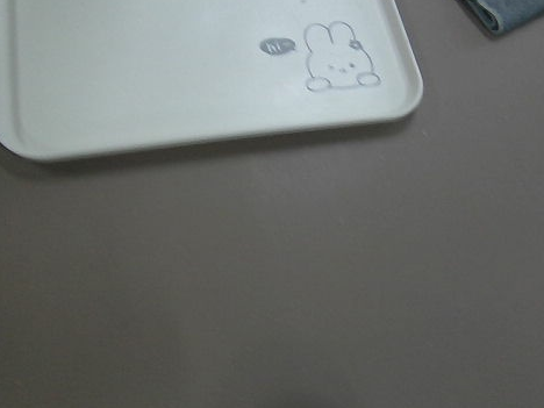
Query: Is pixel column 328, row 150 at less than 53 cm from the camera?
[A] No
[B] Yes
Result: [B] Yes
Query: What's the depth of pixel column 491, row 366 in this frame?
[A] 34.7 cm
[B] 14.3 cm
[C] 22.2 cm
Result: [A] 34.7 cm
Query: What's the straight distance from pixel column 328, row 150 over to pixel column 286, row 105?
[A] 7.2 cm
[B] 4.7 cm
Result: [B] 4.7 cm
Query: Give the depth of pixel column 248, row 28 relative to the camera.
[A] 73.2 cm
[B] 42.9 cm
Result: [B] 42.9 cm
